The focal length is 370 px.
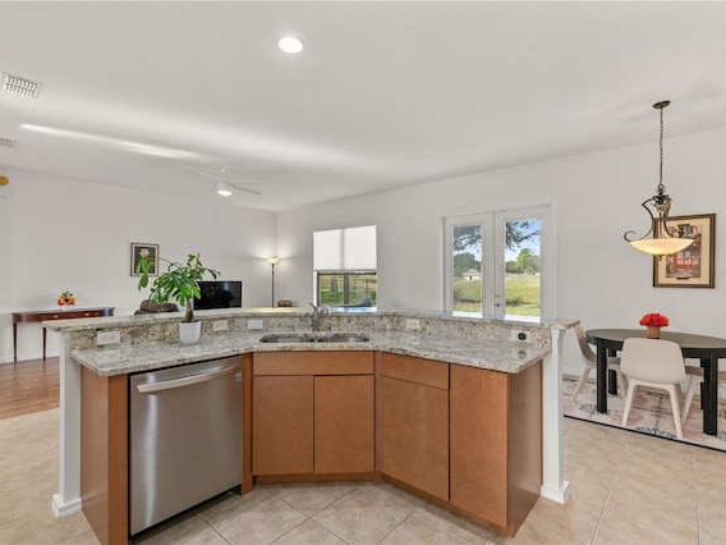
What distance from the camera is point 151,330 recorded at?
7.56 feet

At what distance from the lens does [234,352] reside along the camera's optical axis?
2.09 meters

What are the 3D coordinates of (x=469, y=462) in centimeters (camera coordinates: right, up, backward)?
(54, -96, -190)

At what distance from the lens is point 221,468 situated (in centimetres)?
206

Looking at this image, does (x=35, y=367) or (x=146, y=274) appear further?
(x=35, y=367)

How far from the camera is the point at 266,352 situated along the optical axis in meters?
2.19

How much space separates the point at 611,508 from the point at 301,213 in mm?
6949

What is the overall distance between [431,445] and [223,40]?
8.81ft

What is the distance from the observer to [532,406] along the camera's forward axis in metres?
2.07

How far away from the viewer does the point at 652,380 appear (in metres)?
3.09

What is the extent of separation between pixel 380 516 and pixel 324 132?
3.28m

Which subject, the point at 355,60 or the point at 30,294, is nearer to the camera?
the point at 355,60

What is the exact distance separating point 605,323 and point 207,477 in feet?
14.5

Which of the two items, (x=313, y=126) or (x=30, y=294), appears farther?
(x=30, y=294)

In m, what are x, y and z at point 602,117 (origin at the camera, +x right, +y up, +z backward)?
(2.18, 1.42, -3.45)

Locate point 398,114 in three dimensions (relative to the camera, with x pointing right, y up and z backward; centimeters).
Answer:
(31, 142, -337)

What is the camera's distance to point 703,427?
3.09 meters

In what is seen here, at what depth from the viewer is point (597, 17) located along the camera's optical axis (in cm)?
211

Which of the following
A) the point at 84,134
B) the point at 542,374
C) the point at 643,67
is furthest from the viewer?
the point at 84,134

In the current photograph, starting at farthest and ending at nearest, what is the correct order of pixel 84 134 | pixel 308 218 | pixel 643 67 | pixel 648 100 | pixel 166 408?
pixel 308 218 > pixel 84 134 > pixel 648 100 > pixel 643 67 > pixel 166 408

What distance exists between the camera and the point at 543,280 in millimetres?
4829

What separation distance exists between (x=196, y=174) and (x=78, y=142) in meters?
1.49

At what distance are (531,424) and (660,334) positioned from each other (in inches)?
93.5
